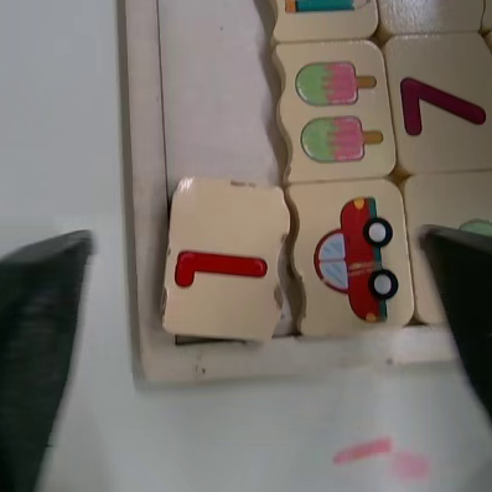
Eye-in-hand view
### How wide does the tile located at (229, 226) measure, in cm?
approximately 2.5cm

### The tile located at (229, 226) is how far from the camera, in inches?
approximately 4.6in

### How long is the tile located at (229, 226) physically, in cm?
approximately 3.6cm

